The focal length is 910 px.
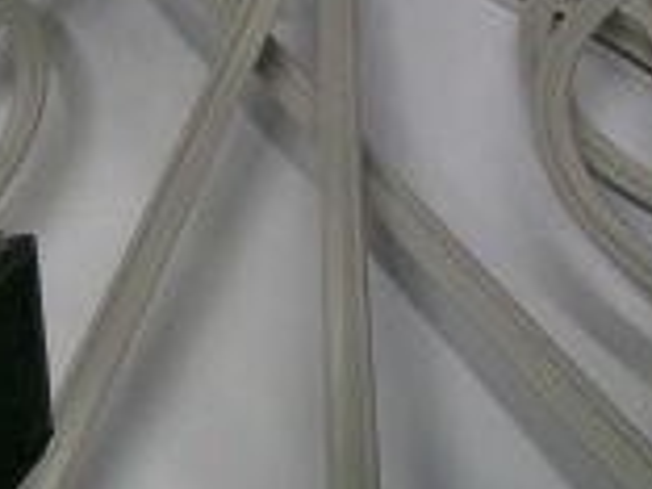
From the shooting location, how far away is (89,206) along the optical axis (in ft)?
0.864

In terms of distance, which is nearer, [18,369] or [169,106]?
[18,369]

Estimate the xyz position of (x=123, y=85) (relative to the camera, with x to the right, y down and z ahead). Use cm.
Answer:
(-6.3, -5.0, 28.9)

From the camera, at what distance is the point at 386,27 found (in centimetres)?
28.9

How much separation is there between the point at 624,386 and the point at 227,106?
0.136m

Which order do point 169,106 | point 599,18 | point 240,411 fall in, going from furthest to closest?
1. point 169,106
2. point 599,18
3. point 240,411

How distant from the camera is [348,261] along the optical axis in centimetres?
23.8

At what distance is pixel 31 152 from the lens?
278 millimetres

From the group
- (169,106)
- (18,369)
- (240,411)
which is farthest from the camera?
(169,106)

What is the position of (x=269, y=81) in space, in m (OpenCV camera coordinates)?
(-0.017, -0.050, 0.275)

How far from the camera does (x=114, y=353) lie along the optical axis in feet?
0.770

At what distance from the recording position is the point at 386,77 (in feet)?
0.909

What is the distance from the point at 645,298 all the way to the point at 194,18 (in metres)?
0.171

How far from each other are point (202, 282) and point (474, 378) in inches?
2.99

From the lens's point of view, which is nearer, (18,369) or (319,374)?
(18,369)

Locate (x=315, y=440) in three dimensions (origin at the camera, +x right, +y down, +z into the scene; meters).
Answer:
(-0.002, 0.046, 0.216)

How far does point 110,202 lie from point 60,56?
0.217ft

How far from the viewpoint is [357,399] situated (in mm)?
218

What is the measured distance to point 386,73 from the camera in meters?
0.278

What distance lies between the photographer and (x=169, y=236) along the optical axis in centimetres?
24.9

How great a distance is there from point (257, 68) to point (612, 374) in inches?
5.43

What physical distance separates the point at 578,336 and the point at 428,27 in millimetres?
117
